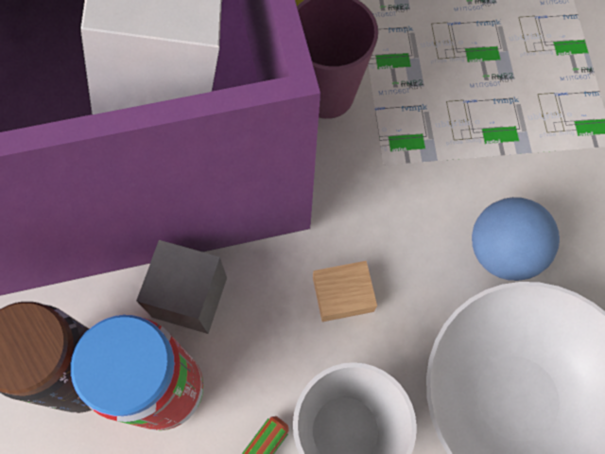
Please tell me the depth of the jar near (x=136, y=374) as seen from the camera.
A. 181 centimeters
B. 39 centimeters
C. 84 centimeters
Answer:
B
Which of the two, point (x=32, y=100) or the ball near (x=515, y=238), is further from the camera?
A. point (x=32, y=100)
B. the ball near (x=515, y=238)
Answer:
A
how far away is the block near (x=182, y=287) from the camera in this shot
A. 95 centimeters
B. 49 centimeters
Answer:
B
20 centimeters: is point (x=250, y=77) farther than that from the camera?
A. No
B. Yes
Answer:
B
